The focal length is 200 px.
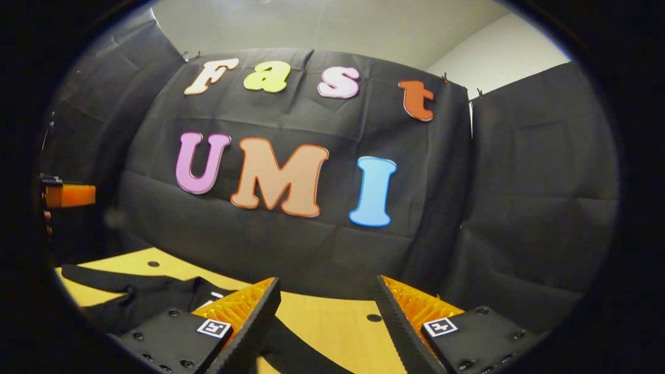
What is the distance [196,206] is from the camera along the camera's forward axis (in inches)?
28.23

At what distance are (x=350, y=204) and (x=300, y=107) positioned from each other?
0.520 m

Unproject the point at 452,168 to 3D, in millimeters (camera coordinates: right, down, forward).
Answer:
(557, -111, 818)

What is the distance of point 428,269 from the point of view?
75.4 cm

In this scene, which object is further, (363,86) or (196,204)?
(363,86)

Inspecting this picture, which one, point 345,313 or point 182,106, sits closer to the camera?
point 345,313

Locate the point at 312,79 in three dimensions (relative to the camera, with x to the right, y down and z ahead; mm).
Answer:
(-87, -606, 854)

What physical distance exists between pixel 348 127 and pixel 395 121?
8.74 inches

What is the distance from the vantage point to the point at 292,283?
2.302 feet

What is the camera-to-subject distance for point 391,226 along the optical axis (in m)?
0.759

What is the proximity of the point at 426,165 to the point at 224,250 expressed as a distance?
945 millimetres

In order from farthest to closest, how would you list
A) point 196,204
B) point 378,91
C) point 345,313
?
point 378,91, point 196,204, point 345,313

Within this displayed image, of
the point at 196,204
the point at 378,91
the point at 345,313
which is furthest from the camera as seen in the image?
the point at 378,91

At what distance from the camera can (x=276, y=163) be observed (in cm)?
76.2

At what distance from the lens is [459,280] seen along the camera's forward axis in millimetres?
705

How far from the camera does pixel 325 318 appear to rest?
0.501m

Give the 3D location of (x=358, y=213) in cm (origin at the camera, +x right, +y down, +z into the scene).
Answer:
(10.2, 11.1, 75.8)

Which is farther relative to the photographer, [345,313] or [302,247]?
[302,247]

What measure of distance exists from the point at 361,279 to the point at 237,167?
2.362 feet

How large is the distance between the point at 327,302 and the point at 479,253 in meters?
0.692

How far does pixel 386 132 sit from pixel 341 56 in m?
0.585

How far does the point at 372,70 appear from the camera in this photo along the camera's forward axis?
0.879 m

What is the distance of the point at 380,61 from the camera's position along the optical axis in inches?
35.33
